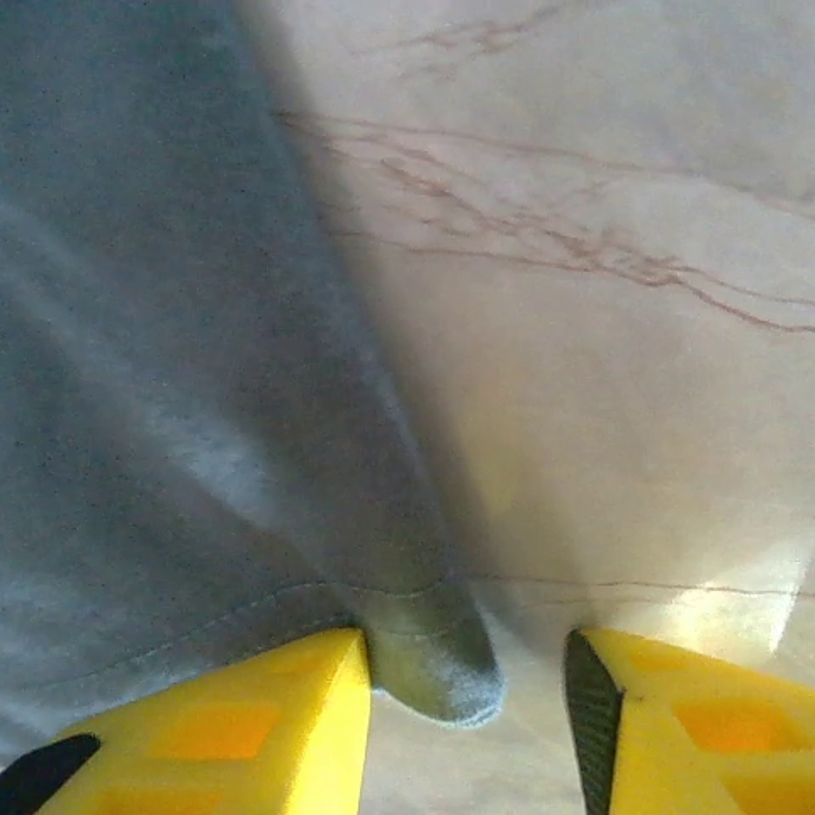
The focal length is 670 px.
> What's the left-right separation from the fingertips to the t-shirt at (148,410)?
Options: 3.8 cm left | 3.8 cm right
3.8 cm left
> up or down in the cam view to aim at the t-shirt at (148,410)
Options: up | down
up
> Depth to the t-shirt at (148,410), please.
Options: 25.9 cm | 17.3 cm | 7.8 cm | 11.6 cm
7.8 cm
